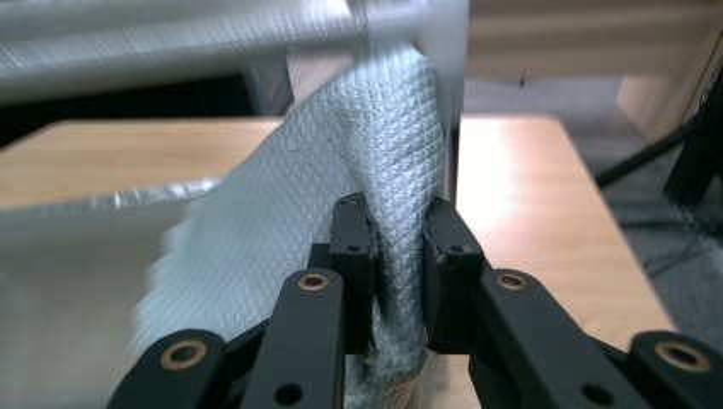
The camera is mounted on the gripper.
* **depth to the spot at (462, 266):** 73 mm.
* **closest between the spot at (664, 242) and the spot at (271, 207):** The spot at (271, 207).
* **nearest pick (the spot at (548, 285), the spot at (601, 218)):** The spot at (548, 285).
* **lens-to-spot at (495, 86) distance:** 2279 mm.
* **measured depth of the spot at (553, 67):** 1405 mm.
